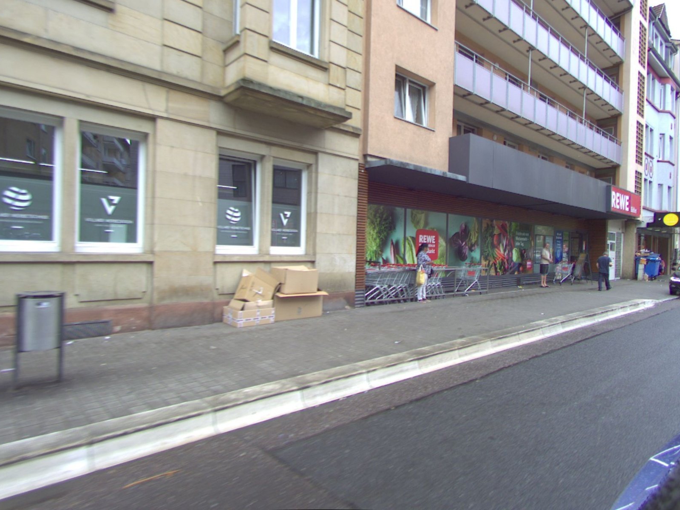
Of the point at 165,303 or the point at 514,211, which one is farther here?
the point at 514,211

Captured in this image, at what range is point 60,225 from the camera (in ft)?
19.8

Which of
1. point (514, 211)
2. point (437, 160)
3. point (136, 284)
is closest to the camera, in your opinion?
point (136, 284)

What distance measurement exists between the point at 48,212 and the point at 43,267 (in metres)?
0.84

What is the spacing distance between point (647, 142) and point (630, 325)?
2034cm

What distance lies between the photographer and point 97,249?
635 cm

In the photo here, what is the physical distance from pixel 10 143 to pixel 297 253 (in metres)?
7.03

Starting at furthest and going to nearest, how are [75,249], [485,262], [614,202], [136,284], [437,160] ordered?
[614,202], [485,262], [437,160], [136,284], [75,249]

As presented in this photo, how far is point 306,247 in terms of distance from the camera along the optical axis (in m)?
9.08

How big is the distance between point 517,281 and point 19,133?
17.0 m

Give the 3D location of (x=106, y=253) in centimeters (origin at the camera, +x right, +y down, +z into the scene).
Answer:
(-349, -2, 620)

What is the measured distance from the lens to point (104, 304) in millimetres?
6301

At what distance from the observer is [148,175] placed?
665 centimetres

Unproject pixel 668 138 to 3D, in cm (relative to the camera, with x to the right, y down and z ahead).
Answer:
(2161, -739, 2848)

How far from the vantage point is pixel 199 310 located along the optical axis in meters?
7.19

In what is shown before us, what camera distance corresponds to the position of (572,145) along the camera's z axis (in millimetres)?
19082

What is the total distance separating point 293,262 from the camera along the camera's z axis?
861cm

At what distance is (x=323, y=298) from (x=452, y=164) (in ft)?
18.9

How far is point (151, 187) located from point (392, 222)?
7173 millimetres

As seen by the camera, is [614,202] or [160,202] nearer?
[160,202]

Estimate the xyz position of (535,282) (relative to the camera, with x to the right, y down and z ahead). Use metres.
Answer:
(8.42, 1.13, 18.51)

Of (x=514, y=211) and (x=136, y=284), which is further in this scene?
(x=514, y=211)

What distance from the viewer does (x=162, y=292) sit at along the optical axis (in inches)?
267
